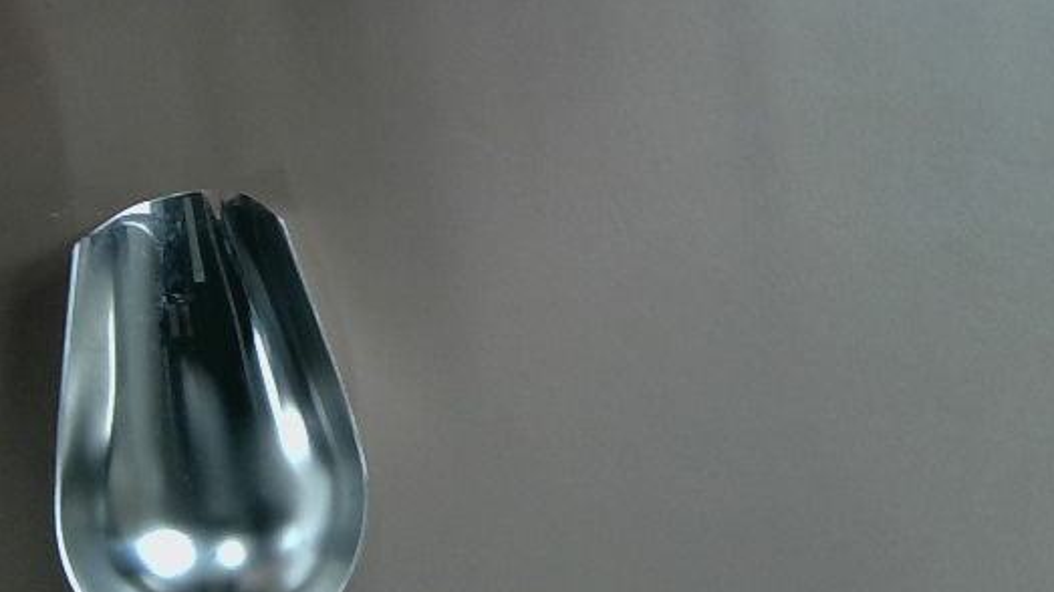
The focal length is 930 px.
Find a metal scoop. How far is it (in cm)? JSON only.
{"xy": [212, 480], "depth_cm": 30.8}
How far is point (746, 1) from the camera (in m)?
0.338
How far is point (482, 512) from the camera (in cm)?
33.6
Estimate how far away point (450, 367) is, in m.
0.335
